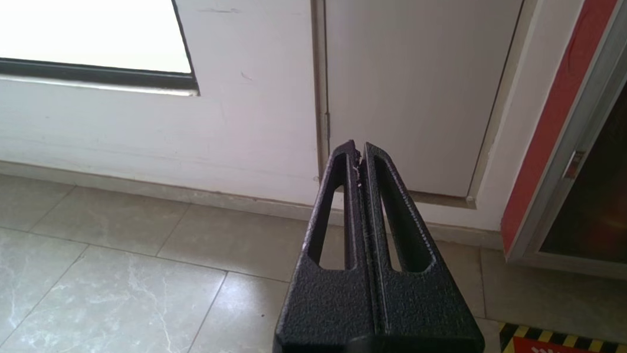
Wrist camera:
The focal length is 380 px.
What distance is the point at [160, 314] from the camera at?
Roughly 130.1 cm

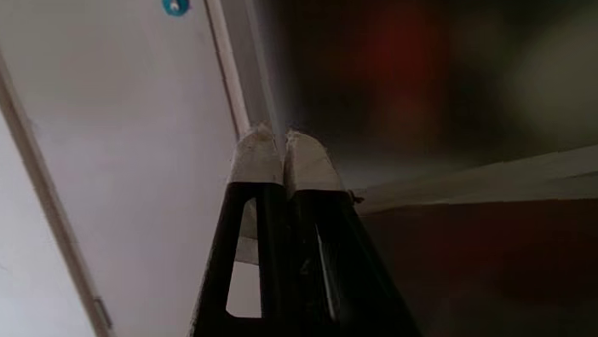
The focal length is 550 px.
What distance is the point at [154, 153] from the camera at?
Roughly 117.2 cm

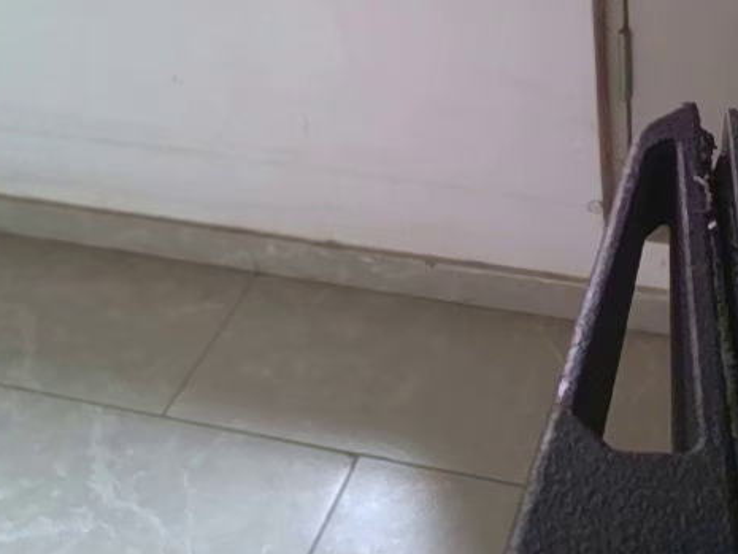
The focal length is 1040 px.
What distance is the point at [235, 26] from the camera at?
Roughly 141.2 cm

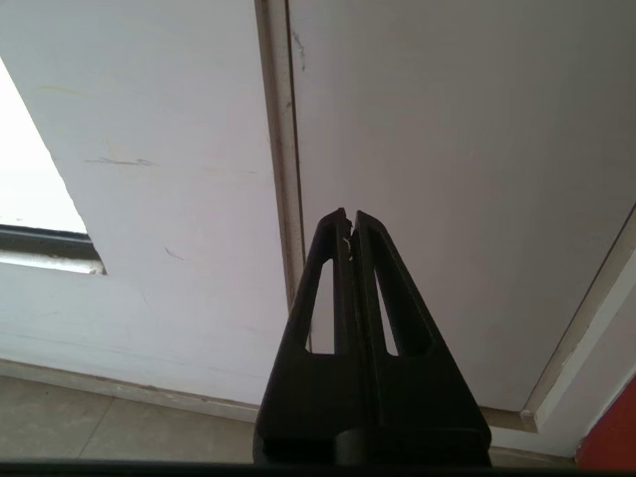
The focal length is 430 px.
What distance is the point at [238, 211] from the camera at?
Roughly 74.0 cm

